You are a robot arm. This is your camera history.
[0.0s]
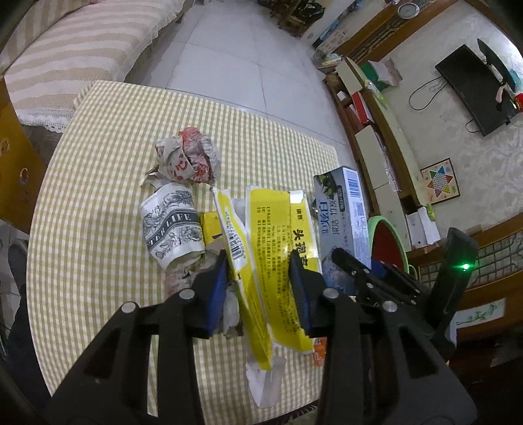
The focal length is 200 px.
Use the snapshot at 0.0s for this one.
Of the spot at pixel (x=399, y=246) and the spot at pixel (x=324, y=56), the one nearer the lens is the spot at pixel (x=399, y=246).
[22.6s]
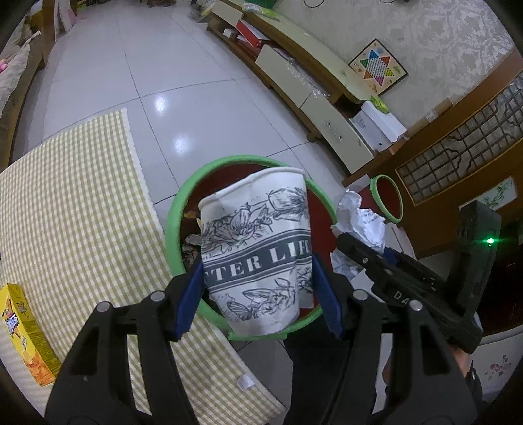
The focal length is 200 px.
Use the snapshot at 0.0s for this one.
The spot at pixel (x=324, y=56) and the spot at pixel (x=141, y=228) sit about 2599 millimetres from each other.
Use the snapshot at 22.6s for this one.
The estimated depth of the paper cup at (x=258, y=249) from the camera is 96 millimetres.
